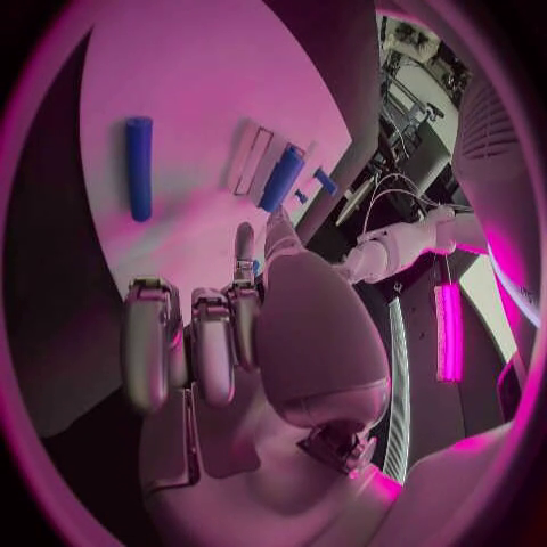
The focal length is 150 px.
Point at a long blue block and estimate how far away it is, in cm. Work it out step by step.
Position in the image: (282, 176)
Endpoints: (271, 173), (292, 185)
Apparent span = sqrt((292 - 271)**2 + (185 - 173)**2) = 24 px
True span ~ 2.4 cm
Depth = focal length * true span / apparent span = 150 * 2.4 / 24 = 15.0 cm
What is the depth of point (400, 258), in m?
0.316
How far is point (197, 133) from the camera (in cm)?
7.9
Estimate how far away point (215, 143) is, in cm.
9.4
